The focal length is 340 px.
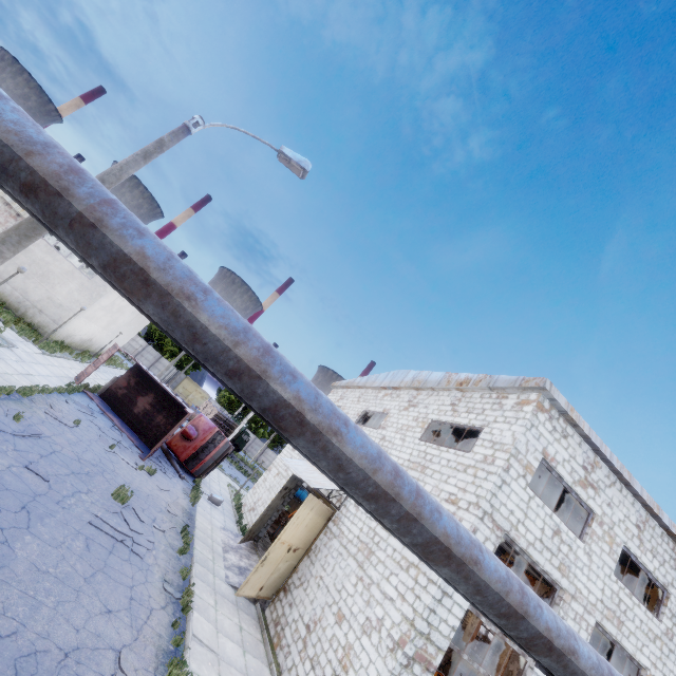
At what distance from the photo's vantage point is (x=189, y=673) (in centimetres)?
674

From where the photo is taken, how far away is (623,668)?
11586 millimetres

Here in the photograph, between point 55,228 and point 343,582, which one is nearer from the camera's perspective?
point 55,228

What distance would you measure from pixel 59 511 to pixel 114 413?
1301cm

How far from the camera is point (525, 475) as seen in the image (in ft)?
32.5

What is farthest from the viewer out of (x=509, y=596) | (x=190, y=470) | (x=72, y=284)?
(x=72, y=284)

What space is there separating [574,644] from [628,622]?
10511 millimetres

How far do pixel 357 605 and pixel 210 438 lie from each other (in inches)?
624

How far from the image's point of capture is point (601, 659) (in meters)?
4.32

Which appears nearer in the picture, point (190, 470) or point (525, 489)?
point (525, 489)

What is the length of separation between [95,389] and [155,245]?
893 inches

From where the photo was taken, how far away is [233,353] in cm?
308

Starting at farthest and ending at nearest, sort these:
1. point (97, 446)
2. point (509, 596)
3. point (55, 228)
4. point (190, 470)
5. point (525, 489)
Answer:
point (190, 470) > point (97, 446) > point (525, 489) > point (509, 596) > point (55, 228)

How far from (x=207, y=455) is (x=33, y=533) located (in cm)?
1471

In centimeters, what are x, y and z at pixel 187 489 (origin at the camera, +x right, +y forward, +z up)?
(-817, 1834, -823)

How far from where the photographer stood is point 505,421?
10828 millimetres

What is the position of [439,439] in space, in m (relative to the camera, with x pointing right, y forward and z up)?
(6.13, 20.31, -6.13)

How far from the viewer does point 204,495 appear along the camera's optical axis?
20094 mm

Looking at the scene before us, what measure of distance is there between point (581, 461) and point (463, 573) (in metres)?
9.69

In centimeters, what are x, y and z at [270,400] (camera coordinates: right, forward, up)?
(-63, 318, -59)

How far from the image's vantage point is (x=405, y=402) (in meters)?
16.8

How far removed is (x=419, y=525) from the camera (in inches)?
140

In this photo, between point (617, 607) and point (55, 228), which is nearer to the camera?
point (55, 228)
